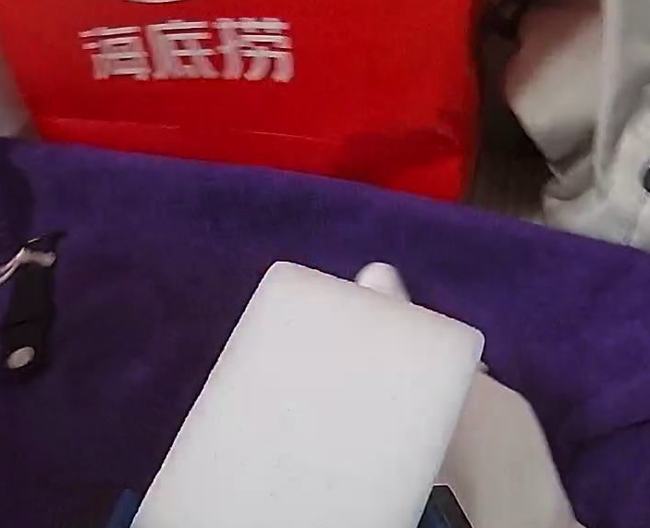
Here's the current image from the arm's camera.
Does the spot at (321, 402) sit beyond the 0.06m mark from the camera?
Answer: yep
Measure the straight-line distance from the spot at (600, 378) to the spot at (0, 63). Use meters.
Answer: 0.340m
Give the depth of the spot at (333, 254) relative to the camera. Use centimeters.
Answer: 23.8cm
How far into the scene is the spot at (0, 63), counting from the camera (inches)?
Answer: 11.1in
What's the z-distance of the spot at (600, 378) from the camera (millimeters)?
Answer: 179mm
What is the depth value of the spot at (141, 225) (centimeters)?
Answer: 26.1cm
